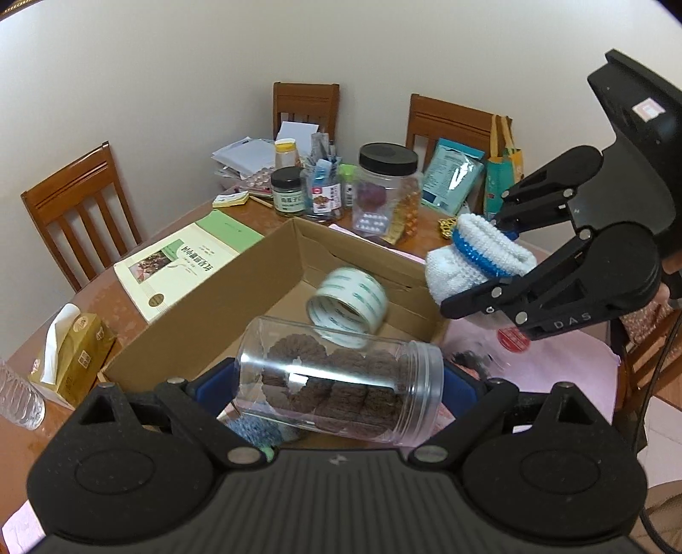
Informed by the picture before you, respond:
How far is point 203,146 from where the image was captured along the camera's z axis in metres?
1.23

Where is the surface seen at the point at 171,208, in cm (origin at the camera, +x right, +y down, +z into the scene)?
(-73.1, -34.6, 123.2)

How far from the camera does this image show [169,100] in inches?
38.80

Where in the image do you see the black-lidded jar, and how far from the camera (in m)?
(386,188), 0.450 m

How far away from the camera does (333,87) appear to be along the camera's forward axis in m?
1.14

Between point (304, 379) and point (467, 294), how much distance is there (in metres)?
0.12

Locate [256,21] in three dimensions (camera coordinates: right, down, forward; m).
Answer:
(-0.381, -1.243, 1.060)

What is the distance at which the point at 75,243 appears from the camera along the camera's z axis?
87.4cm

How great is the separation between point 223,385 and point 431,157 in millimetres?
1159

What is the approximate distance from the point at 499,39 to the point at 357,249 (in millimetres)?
979

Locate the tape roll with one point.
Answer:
[348,305]

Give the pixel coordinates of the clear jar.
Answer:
[341,379]

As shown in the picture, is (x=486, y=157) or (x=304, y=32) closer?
(x=486, y=157)

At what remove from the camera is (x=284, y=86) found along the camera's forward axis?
4.198 ft

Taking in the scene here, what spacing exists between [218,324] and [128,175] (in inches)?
41.91

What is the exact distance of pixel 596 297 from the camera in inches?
4.55

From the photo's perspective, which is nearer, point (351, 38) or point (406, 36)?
point (406, 36)

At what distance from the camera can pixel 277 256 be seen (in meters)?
0.39

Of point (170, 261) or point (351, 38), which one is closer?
point (170, 261)

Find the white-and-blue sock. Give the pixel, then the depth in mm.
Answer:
(478, 260), 185 mm

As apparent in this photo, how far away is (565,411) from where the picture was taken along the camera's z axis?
0.07 meters

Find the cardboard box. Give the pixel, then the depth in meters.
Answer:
[213,315], 0.335 meters
